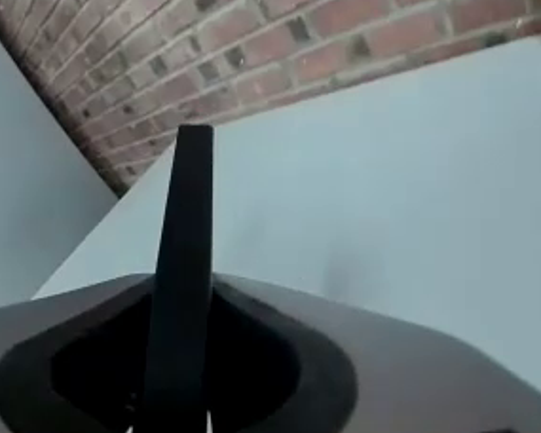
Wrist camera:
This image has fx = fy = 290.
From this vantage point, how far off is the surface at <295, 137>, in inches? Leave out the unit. 16.4
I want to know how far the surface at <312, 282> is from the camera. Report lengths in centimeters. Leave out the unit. 26.0
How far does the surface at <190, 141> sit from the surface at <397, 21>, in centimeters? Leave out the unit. 38.8
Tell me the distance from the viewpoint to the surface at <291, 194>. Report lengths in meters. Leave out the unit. 0.342
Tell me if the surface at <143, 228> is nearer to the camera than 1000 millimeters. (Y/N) Y
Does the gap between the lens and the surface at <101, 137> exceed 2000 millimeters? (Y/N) N
